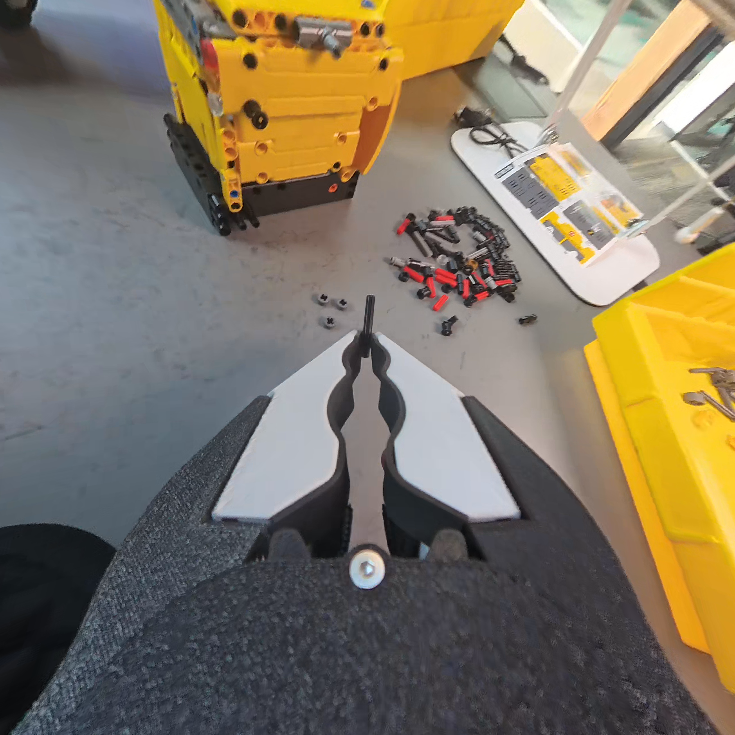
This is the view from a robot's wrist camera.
**How much distance separates the camera from the spot at <415, 238> (inches)? Tell me briefly.**
The camera depth at the spot at <415, 238> is 9.5in.

**what depth is the spot at <96, 442> at
I need it in inches. Answer in a sentence.**
Relative to the camera, the spot at <96, 442> sits at a depth of 5.4in.

**In this picture, how far from the camera is the spot at <644, 157> (inches)? Answer in a sentence.**
The distance between the lens and the spot at <644, 157> is 90.5in.

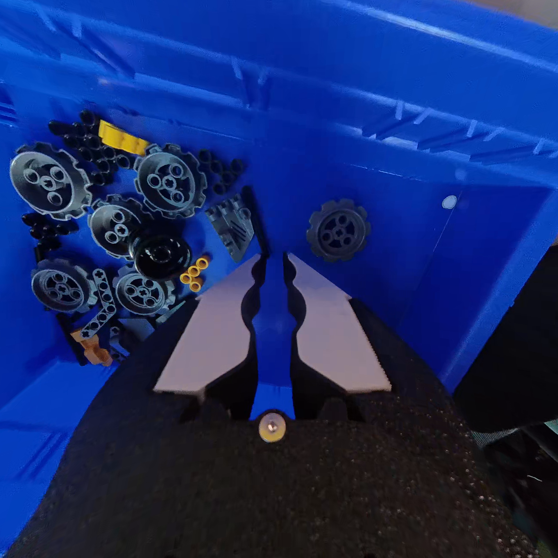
**How much distance separates the camera from the spot at <132, 186> (inches)? Tell me briefly.**
The camera depth at the spot at <132, 186> is 5.5in.

**what depth is the spot at <489, 164> at
I need it in inches. Answer in a sentence.**
Relative to the camera, the spot at <489, 164> sits at a depth of 3.8in.

**In this picture, how far from the camera is the spot at <525, 402> (inches)? Answer in a sentence.**
The distance between the lens and the spot at <525, 402> is 8.2in.

